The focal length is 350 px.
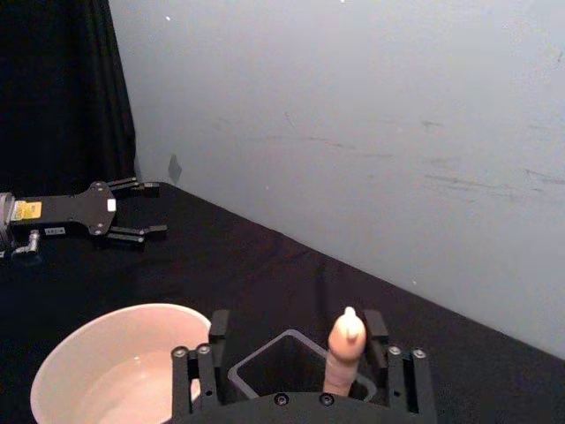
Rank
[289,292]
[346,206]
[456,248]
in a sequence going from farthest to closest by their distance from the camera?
[346,206] → [289,292] → [456,248]

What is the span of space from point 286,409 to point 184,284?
0.400 meters

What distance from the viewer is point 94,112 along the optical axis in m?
0.900

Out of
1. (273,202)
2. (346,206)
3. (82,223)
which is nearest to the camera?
(82,223)

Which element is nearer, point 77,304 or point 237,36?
point 77,304

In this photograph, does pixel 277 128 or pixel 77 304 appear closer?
pixel 77 304

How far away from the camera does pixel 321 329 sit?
392mm

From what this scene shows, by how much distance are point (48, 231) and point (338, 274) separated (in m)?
0.356

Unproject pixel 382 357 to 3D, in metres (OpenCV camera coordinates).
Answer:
(0.041, 0.058, 0.137)

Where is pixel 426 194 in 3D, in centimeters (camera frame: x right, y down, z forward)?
(17.6, -2.1, 41.6)

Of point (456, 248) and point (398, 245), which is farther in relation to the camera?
point (398, 245)

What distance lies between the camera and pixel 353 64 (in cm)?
43.7

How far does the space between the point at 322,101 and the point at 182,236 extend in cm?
32.9

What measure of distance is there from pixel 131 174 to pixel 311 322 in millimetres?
803

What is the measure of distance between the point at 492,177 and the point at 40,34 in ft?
3.210

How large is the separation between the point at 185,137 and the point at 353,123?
1.451 ft

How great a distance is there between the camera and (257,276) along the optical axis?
1.606 ft

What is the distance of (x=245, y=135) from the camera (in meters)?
0.625

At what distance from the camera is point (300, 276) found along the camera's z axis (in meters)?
0.488

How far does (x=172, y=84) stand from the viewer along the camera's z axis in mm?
750

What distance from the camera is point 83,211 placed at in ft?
1.209

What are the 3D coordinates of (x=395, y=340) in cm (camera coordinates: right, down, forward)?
(12.5, 13.9, 37.6)

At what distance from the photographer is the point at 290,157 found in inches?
22.12
